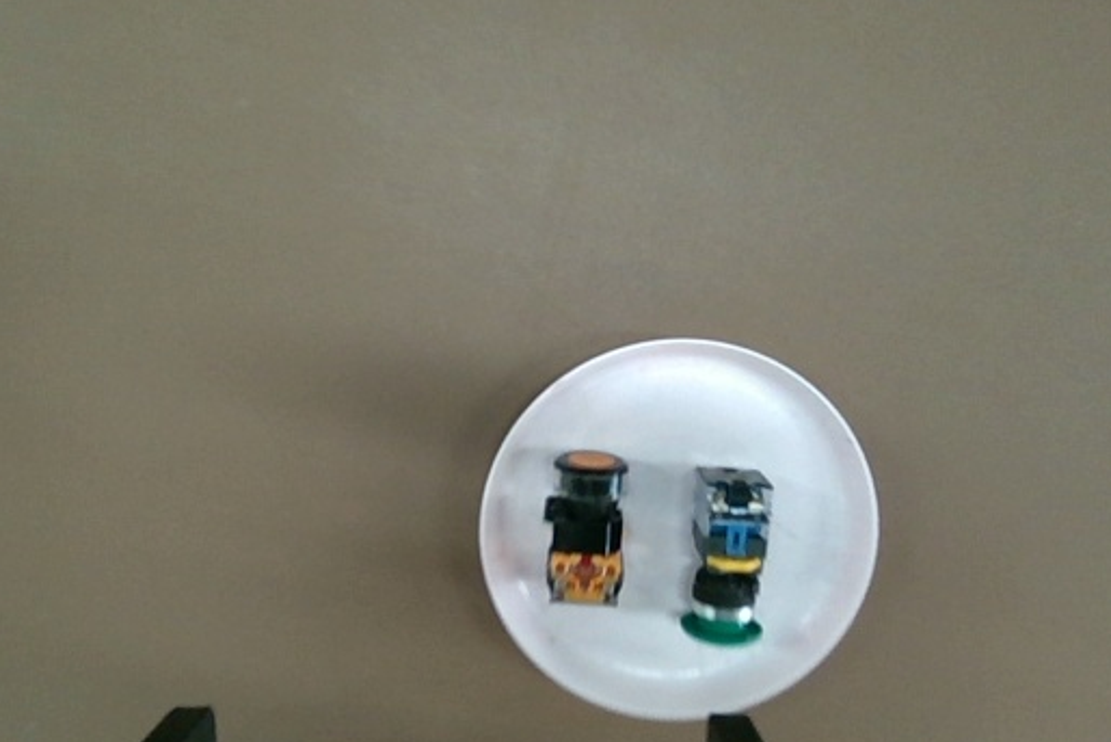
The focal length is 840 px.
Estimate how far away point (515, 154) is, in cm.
38.2
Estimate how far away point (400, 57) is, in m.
0.377
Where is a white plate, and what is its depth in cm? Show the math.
Pixel: (679, 405)
Edge pixels: (480, 530), (876, 530)
Span in pixels = 876 - 480 = 396 px
Real span ~ 18.4 cm
Depth = focal length * real span / span in pixels = 840 * 18.4 / 396 = 39.0 cm
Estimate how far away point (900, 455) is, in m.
0.396
